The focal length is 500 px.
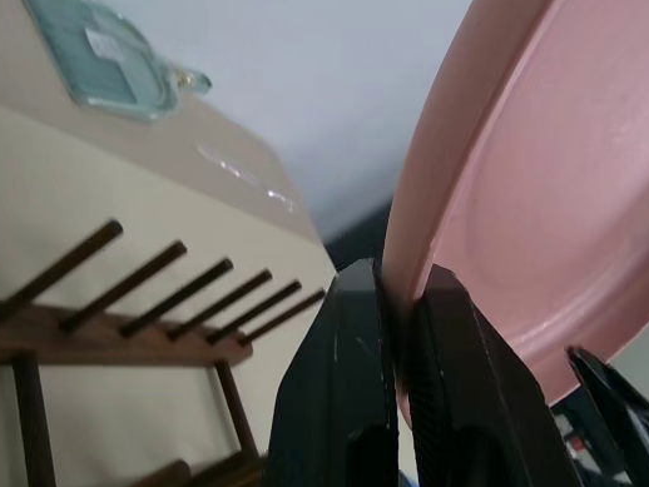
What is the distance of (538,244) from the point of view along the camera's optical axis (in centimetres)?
15.3

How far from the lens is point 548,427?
6.1cm

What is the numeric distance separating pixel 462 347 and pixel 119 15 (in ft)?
1.875

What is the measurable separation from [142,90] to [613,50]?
45.9 cm

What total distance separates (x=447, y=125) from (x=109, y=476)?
0.245 m

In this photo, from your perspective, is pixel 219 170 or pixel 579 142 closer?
pixel 579 142

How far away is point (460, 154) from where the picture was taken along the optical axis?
0.064m

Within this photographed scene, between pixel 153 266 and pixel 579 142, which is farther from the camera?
pixel 153 266

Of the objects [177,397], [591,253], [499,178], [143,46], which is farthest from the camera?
[143,46]

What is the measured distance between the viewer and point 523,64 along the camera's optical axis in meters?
0.059

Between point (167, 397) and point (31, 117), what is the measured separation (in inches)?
8.60

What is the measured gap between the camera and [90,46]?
0.454 m

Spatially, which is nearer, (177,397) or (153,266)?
(153,266)

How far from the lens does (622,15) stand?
0.106 metres

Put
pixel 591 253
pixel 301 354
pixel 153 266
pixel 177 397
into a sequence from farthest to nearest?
pixel 177 397 → pixel 153 266 → pixel 591 253 → pixel 301 354

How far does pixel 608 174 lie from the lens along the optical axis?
0.155 meters

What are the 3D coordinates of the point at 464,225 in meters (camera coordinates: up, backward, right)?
(0.004, -0.114, 0.033)

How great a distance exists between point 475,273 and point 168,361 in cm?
23.7

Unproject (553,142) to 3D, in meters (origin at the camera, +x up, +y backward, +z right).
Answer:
(0.025, -0.117, 0.056)

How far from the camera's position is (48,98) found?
0.380 metres

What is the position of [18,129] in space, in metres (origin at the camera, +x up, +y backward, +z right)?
(0.076, -0.331, -0.203)

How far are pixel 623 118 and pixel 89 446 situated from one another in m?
0.260

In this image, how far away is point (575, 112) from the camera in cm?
11.6
